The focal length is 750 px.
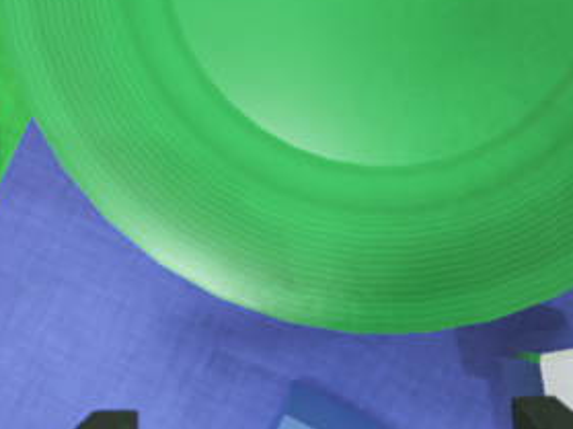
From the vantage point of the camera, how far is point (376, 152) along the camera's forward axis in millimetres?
242

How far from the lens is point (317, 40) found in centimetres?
24.1

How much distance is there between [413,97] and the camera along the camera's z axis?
0.787 ft

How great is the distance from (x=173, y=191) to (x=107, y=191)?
0.066 ft

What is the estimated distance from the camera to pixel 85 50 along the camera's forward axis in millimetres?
238

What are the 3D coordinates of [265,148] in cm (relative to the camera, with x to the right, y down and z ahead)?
(-0.7, -2.2, 24.3)

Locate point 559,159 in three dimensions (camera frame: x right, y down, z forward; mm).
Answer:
(87, -18, 232)

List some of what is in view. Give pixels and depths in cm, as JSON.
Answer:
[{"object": "plate", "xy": [387, 21], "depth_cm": 23.9}, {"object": "bolt", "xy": [565, 374], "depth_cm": 21.5}]

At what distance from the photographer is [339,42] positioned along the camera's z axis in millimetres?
241

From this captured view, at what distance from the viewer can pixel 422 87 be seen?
24.0cm

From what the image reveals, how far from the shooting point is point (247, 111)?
0.244 meters

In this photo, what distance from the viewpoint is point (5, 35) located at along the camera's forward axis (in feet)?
0.774
